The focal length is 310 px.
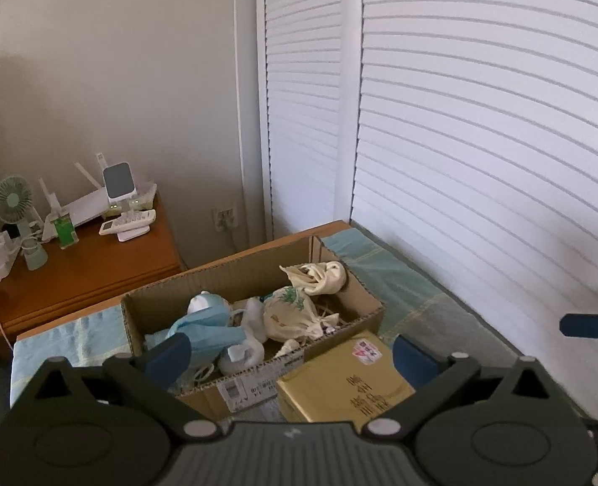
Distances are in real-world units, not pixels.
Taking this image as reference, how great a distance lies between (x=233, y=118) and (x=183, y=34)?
30.2 centimetres

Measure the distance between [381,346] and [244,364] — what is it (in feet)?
0.39

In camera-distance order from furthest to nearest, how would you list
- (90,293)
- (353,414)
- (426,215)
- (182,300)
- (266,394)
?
(90,293), (426,215), (182,300), (266,394), (353,414)

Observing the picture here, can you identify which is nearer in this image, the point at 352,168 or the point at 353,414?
the point at 353,414

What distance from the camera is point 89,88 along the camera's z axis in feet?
1.97

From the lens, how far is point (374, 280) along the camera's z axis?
0.40 metres

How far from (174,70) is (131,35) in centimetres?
16.9

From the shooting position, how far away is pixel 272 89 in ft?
2.51

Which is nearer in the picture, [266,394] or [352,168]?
[266,394]

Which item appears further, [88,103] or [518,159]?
[88,103]

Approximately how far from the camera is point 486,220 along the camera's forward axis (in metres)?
0.32

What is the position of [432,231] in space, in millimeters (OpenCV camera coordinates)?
(184, -18, 404)

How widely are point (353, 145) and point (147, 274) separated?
418 millimetres

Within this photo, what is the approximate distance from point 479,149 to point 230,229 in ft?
2.82

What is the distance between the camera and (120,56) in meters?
0.61

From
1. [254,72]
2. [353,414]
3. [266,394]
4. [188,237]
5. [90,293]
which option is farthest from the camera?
[188,237]

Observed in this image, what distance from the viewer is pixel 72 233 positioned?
22.42 inches

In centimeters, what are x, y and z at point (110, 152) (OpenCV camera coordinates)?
(-50.8, -25.3, 71.7)

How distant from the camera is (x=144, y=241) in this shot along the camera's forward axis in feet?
1.94

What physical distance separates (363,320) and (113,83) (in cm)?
81.4

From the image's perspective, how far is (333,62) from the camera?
1.680ft

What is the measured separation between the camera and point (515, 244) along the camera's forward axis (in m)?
0.29

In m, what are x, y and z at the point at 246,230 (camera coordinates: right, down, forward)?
(-0.181, -0.044, 1.075)
